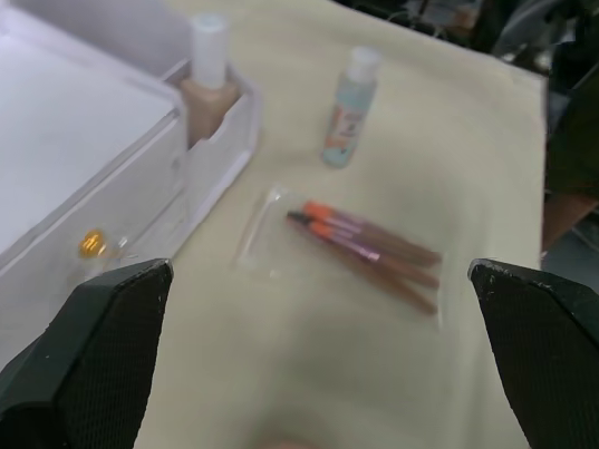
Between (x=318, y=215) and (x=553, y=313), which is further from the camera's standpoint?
(x=318, y=215)

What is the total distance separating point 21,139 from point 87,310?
0.16 metres

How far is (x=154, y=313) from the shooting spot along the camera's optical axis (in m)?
0.09

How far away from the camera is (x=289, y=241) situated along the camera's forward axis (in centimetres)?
33.5

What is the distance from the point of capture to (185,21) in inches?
12.47

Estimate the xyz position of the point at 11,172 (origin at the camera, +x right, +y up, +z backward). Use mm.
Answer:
(-120, 22, -177)

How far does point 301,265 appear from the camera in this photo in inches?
12.66

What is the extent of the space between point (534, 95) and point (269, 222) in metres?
0.44

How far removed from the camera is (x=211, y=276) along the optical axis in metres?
0.30

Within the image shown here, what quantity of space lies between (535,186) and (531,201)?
28 millimetres

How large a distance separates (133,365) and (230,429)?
184 mm

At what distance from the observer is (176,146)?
9.25 inches

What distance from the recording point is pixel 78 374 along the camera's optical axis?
5.8 centimetres

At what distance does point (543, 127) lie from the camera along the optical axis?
53.3 centimetres

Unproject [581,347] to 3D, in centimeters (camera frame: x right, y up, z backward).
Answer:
(4.3, -1.9, -6.7)

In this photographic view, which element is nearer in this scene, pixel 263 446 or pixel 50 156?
pixel 50 156

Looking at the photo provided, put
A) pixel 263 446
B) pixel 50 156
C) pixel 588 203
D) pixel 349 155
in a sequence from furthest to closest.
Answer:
pixel 588 203 > pixel 349 155 > pixel 263 446 > pixel 50 156

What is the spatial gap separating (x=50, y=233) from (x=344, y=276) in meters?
0.20

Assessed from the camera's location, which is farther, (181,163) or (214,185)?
(214,185)

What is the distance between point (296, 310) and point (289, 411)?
68mm

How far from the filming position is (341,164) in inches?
15.73

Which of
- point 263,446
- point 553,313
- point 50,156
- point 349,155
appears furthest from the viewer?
point 349,155

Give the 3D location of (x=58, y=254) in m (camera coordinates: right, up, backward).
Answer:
(-0.098, -0.012, -0.174)
